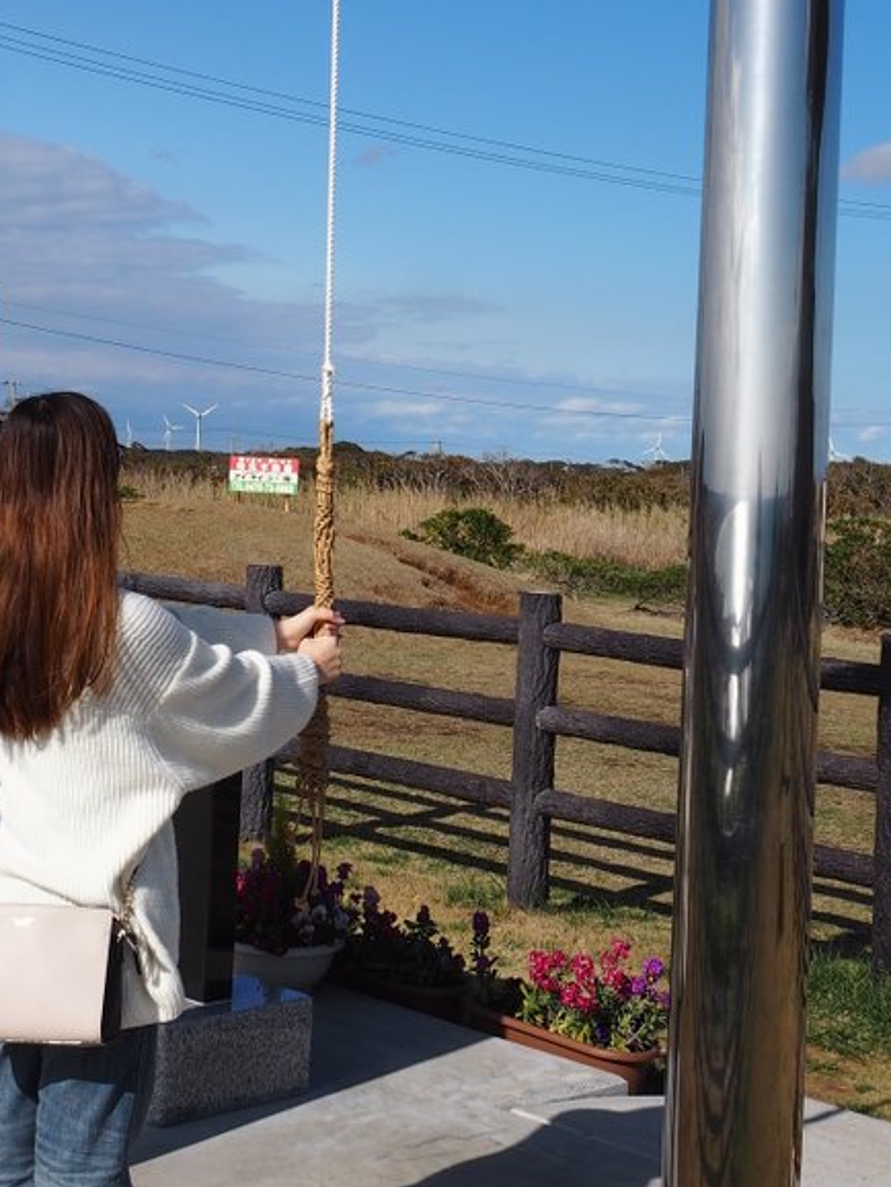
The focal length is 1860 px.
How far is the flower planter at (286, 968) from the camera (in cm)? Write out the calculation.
Edge pixels: (233, 968), (330, 969)
Actual size: about 26.4 cm
Size in the image = sqrt((330 - 233)^2 + (969 - 968)^2) = 97 px
Depth = focal length * actual size / size in the image = 1860 * 26.4 / 97 = 506.2 cm
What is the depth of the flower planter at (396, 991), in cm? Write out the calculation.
Edge pixels: (328, 979), (465, 1006)
Actual size: about 38.6 cm
Size in the image = sqrt((465 - 328)^2 + (1006 - 979)^2) = 140 px
Depth = focal length * actual size / size in the image = 1860 * 38.6 / 140 = 512.8 cm
